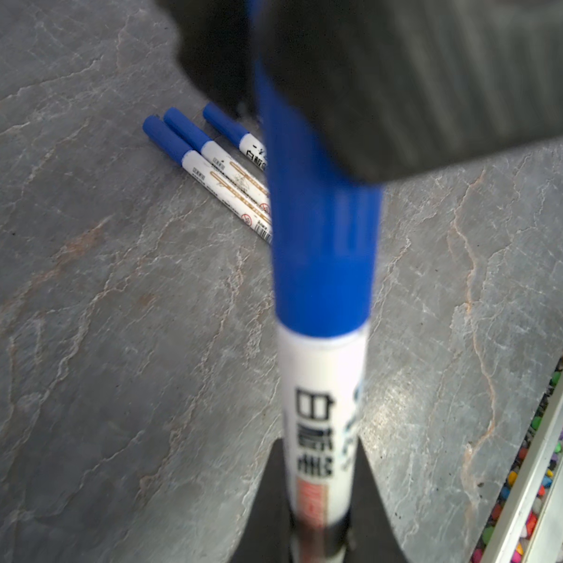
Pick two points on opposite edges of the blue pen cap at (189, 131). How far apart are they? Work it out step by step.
True size ≈ 3.3 cm
Edges: (166, 111), (204, 144)
Size in pixels = √((204 − 166)² + (144 − 111)²) = 50 px
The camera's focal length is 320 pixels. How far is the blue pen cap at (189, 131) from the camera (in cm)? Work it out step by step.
Distance = focal length × true size / size in pixels = 320 × 3.3 / 50 = 21.1 cm
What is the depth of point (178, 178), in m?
0.217
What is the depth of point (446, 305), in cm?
24.4
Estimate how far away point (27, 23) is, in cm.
22.0
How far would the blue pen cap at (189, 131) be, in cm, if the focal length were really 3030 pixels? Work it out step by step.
Distance = focal length × true size / size in pixels = 3030 × 3.3 / 50 = 200.0 cm
